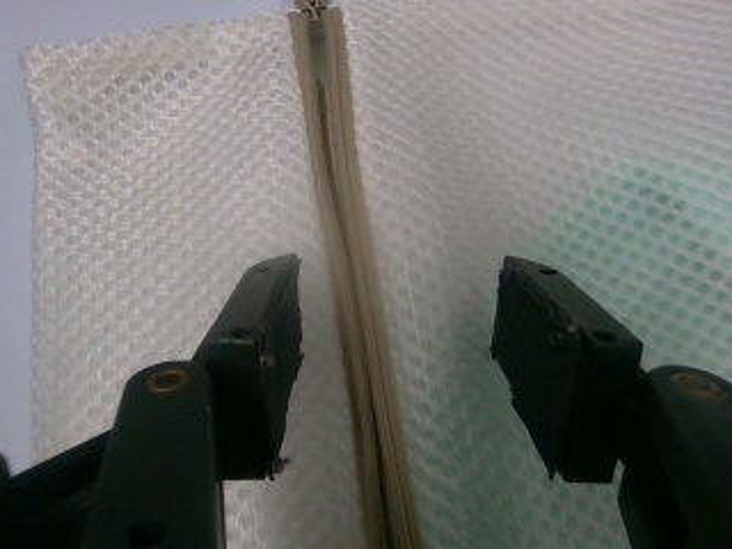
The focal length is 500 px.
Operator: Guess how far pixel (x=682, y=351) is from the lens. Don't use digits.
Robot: eleven centimetres
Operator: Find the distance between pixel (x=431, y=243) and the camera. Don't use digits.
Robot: thirteen centimetres
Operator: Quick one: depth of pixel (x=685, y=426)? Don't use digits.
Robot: six centimetres
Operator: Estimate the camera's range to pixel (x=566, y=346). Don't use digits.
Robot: eight centimetres
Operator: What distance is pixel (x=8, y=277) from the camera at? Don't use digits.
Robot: thirteen centimetres
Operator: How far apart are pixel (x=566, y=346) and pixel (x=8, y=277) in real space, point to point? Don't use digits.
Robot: fourteen centimetres
